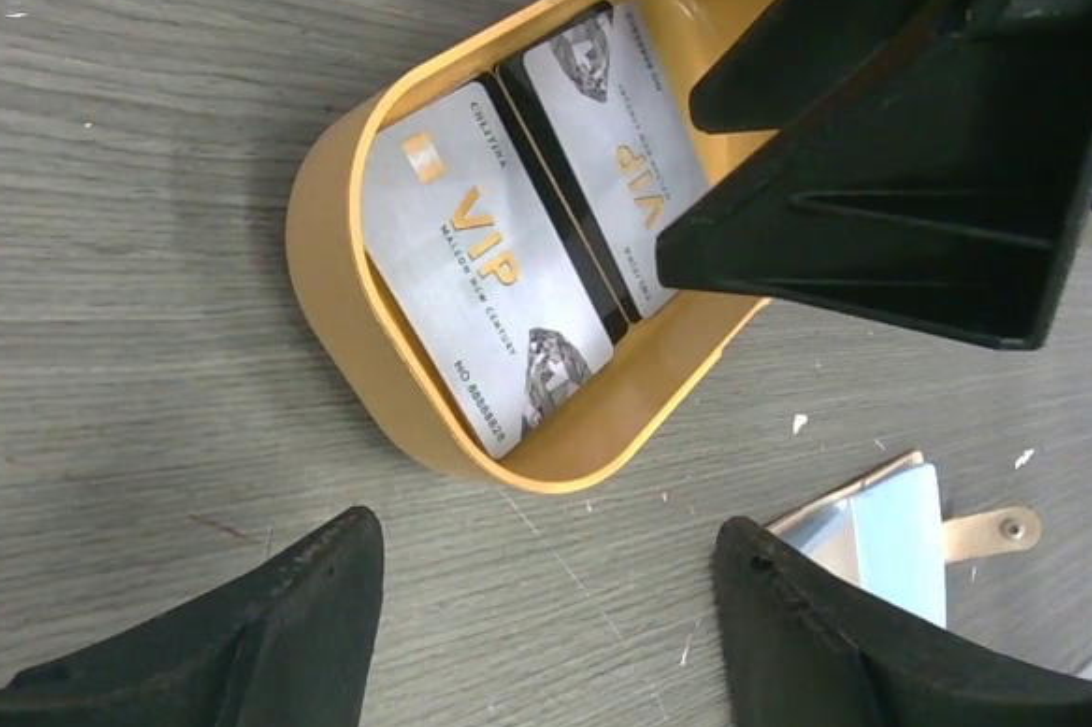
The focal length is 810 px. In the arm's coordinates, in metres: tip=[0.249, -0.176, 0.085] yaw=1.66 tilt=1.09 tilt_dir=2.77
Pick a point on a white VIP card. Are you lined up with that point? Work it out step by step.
White VIP card: pixel (474, 264)
Where the gripper would land, going straight down: (362, 509)
Gap right in the image: about 0.023 m
Gap up in the image: about 0.063 m
Image right, in the arm's axes = (cos(yaw), sin(yaw)) = (cos(1.66), sin(1.66)) = (-0.089, 0.996)
Image up, in the arm's axes = (-sin(yaw), cos(yaw)) = (-0.996, -0.089)
Move = gap right * image right + gap up * image up = 0.023 * (-0.089, 0.996) + 0.063 * (-0.996, -0.089) = (-0.065, 0.017) m
New position = tip + move = (0.249, -0.176) + (-0.065, 0.017) = (0.184, -0.159) m
Distance to move = sqrt((-0.065)^2 + 0.017^2) = 0.067 m
Lined up (within 0.02 m)? 0.067 >= 0.02, so no
